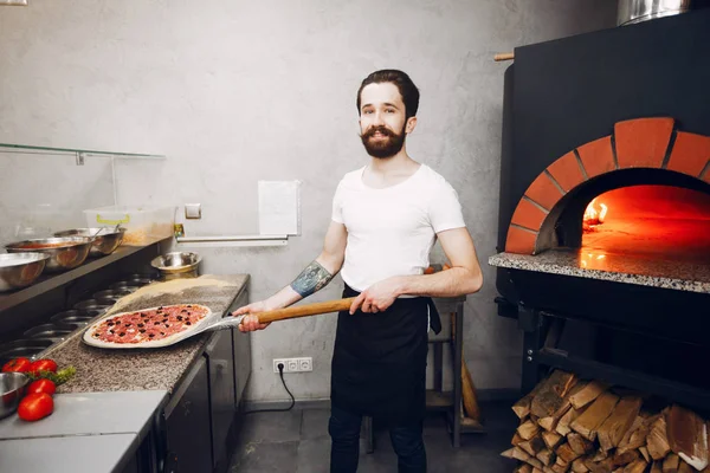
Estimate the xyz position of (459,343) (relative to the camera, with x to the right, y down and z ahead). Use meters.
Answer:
(0.54, 0.56, 2.41)

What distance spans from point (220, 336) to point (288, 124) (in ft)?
4.12

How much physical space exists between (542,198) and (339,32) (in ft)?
4.70

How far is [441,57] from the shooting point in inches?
103

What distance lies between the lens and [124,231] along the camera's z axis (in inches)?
86.0

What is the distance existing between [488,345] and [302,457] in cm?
128

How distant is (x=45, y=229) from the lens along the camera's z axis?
2135 mm

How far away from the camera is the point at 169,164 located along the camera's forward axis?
8.52 feet

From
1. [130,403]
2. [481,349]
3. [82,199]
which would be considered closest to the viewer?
[130,403]

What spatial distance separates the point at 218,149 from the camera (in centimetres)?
260

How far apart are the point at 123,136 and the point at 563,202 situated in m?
2.29

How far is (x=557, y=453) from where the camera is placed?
1.89 metres

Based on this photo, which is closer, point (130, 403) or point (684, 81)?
point (130, 403)

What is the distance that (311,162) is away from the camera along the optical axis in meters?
2.65

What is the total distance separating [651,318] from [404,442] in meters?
1.02

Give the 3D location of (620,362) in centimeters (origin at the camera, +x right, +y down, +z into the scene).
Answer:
(129, 61, 225)

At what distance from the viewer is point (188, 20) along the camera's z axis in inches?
98.5

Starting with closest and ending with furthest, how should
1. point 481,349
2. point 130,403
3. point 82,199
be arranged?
point 130,403, point 82,199, point 481,349

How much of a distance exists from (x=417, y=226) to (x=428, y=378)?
1.49m

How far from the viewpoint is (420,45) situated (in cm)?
261

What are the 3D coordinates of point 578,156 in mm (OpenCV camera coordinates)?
(912, -327, 1894)

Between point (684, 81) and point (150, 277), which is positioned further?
point (150, 277)

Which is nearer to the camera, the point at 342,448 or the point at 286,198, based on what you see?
the point at 342,448
